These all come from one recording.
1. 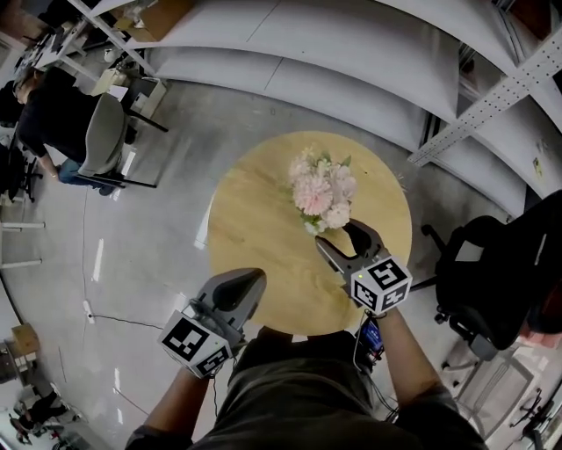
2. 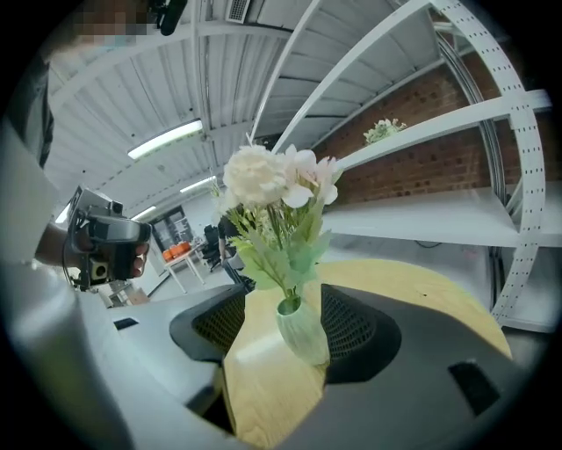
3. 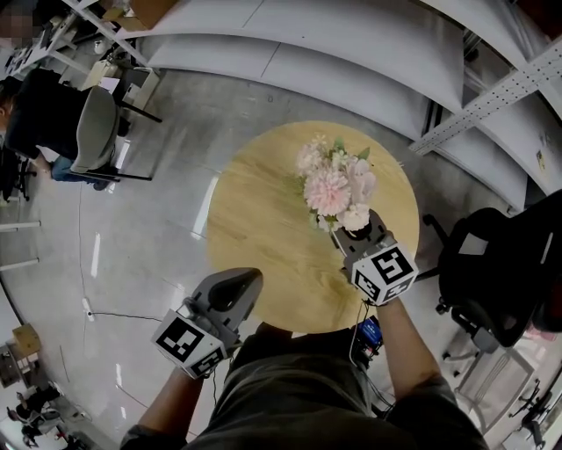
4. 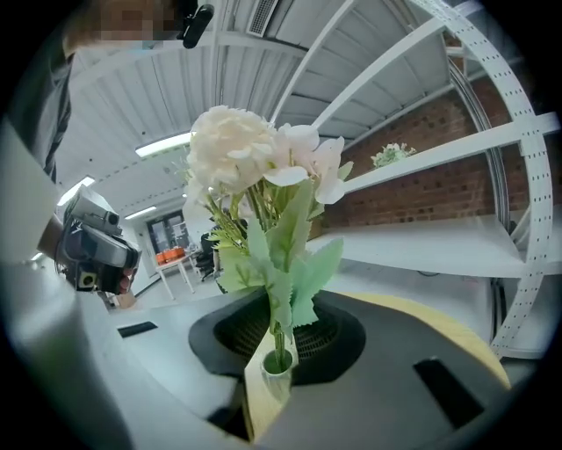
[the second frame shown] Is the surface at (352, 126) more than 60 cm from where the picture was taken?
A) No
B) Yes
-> B) Yes
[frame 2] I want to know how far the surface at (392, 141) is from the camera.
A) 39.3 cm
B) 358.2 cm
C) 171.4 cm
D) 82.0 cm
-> A) 39.3 cm
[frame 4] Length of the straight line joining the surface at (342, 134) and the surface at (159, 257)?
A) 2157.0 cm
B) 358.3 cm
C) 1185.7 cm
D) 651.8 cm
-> B) 358.3 cm
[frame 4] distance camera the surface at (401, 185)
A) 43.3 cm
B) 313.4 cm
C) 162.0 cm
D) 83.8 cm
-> D) 83.8 cm
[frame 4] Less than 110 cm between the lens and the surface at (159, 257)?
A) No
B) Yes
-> A) No
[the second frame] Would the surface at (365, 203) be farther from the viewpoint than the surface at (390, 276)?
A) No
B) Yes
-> B) Yes
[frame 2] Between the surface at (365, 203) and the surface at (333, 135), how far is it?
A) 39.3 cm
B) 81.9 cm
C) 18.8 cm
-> B) 81.9 cm
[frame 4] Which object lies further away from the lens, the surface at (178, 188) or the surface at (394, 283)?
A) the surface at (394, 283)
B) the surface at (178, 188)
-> B) the surface at (178, 188)
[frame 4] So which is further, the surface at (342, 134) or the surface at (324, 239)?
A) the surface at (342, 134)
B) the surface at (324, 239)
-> B) the surface at (324, 239)
